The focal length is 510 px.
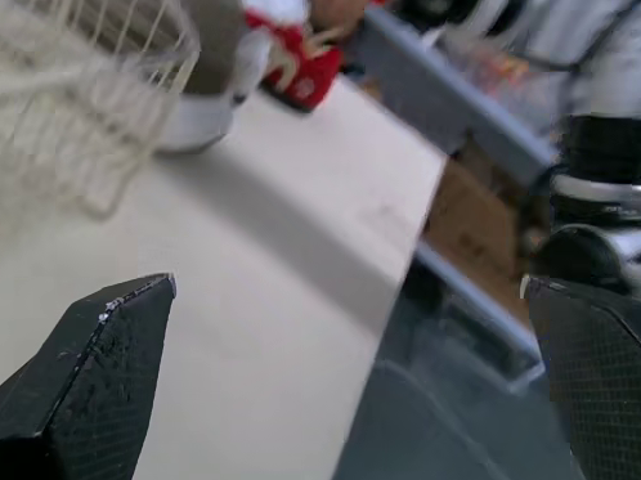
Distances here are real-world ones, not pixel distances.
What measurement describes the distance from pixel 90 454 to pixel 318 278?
0.994ft

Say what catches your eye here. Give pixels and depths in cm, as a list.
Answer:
- red shoe [303, 70]: 50.9 cm

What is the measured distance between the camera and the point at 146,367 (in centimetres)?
8.3

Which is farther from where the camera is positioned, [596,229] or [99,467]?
[596,229]

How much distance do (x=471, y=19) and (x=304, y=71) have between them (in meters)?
0.226

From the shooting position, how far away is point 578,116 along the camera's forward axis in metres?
0.346

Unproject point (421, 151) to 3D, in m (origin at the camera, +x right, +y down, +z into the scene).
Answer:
(0.145, -0.128, 0.741)

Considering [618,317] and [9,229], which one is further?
[9,229]

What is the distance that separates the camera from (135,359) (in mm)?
78

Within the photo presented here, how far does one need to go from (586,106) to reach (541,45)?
0.050 m

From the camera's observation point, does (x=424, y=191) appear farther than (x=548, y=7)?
Yes

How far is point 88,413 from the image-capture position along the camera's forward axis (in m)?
0.063

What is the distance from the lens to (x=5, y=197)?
250mm

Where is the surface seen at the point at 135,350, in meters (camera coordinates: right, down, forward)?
(-0.029, 0.017, 0.078)

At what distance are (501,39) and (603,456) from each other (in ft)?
1.019

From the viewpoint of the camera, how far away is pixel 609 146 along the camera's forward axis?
1.101ft

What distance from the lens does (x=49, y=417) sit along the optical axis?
2.19 inches

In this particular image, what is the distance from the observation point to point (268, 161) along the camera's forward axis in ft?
1.453
